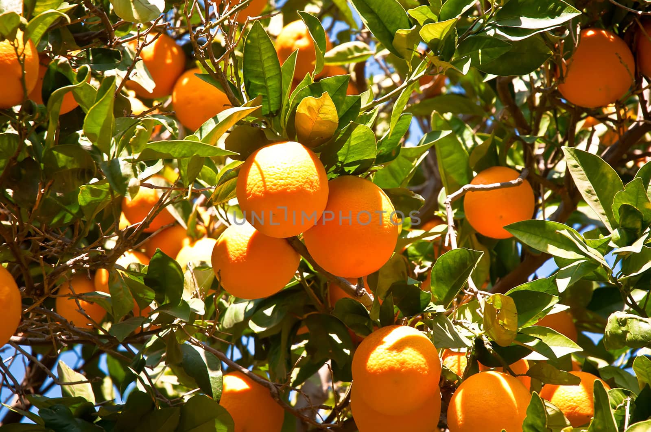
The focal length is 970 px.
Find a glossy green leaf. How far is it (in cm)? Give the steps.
Pixel: (262, 70)
Edges: (253, 22), (271, 115)
Size in pixels = √((271 - 253)² + (115 - 22)²) = 95 px
Physical size ≈ 7.7 cm
Distance = focal length × physical size / size in pixels = 970 × 7.7 / 95 = 78.6 cm
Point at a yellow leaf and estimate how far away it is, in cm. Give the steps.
Pixel: (315, 120)
Edges: (308, 146), (325, 92)
Size in pixels = √((325 - 308)² + (146 - 92)²) = 57 px
Physical size ≈ 4.6 cm
Distance = focal length × physical size / size in pixels = 970 × 4.6 / 57 = 78.3 cm
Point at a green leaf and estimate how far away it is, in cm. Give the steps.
Pixel: (180, 150)
Edges: (140, 153), (236, 153)
Size in pixels = 236 - 140 = 96 px
Physical size ≈ 7.4 cm
Distance = focal length × physical size / size in pixels = 970 × 7.4 / 96 = 74.8 cm
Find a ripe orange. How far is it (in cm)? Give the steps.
Pixel: (354, 229)
Edges: (340, 274), (368, 181)
Size in pixels = √((368 - 340)² + (274 - 181)²) = 97 px
Physical size ≈ 7.8 cm
Distance = focal length × physical size / size in pixels = 970 × 7.8 / 97 = 78.0 cm
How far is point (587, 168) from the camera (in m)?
0.85
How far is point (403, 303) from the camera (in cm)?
82.3
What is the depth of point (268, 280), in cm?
79.1
